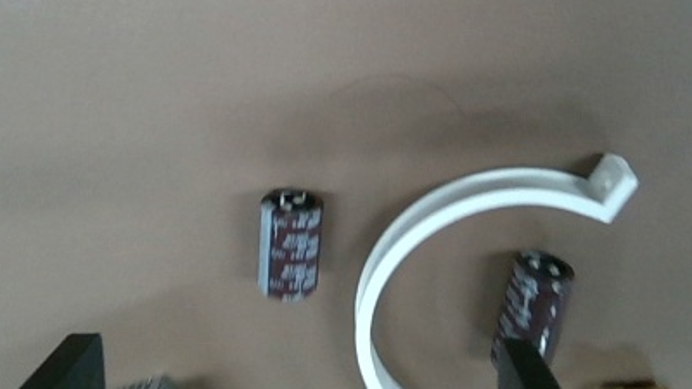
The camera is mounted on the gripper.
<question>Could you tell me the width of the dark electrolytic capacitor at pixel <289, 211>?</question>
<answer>28 millimeters.</answer>
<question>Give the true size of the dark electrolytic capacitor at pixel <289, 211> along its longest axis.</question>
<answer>52 millimeters.</answer>
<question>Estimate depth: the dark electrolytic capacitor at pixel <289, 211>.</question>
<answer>309 millimeters.</answer>
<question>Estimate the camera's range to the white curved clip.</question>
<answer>317 millimeters.</answer>
